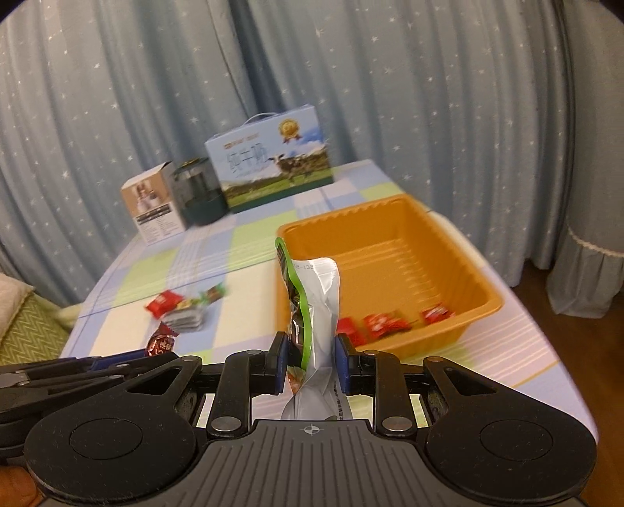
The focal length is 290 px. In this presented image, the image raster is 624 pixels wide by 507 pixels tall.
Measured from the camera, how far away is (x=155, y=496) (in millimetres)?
33

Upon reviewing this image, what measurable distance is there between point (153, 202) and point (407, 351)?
708mm

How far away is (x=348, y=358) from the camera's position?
0.335 feet

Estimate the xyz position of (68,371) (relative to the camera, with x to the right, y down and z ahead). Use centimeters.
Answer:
(-16.3, 6.8, 13.7)

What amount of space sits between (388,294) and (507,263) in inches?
44.23

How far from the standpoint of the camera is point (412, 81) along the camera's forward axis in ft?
2.413

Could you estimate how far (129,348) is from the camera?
414 mm

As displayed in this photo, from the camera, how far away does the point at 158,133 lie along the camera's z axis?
77.3cm

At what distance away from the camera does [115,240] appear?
96.8cm

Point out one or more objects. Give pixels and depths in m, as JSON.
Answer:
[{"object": "orange tray", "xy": [484, 296], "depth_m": 0.242}, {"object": "table", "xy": [519, 351], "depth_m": 0.241}, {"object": "green-edged pouch", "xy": [316, 312], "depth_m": 0.132}]

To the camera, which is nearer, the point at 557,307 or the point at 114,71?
the point at 114,71

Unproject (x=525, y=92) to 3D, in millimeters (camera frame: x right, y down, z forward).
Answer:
(767, -636, 684)

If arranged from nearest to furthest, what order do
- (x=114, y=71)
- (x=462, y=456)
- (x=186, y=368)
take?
(x=462, y=456)
(x=186, y=368)
(x=114, y=71)

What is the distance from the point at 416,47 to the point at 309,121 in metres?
0.506

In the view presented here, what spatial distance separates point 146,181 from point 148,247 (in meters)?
0.186

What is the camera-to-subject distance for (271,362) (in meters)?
0.096

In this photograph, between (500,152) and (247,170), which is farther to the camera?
(500,152)

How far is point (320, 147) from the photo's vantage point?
667mm
